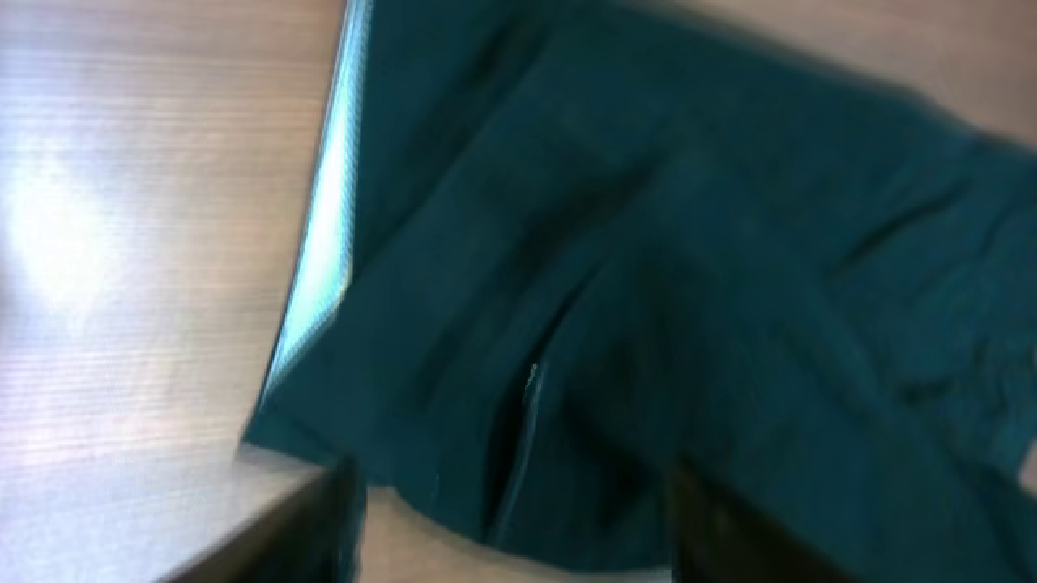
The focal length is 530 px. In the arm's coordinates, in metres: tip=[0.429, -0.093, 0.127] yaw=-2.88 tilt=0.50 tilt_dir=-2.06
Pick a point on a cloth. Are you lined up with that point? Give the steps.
Cloth: at (697, 245)
Spot straight below the gripper: (407, 345)
Gap right in the picture ≈ 0.130 m
Gap up in the picture ≈ 0.042 m
Picture right, in the arm's axes = (cos(yaw), sin(yaw)) = (cos(-2.88), sin(-2.88)) = (-0.966, -0.259)
Picture up, in the arm's axes = (-sin(yaw), cos(yaw)) = (0.259, -0.966)
Move = gap right * picture right + gap up * picture up = 0.130 * (-0.966, -0.259) + 0.042 * (0.259, -0.966) = (-0.115, -0.074) m
Goal = tip + move = (0.429, -0.093) + (-0.115, -0.074) = (0.314, -0.167) m
Distance to move = sqrt((-0.115)^2 + (-0.074)^2) = 0.137 m
Lined up (within 0.02 m)? 0.137 >= 0.02, so no
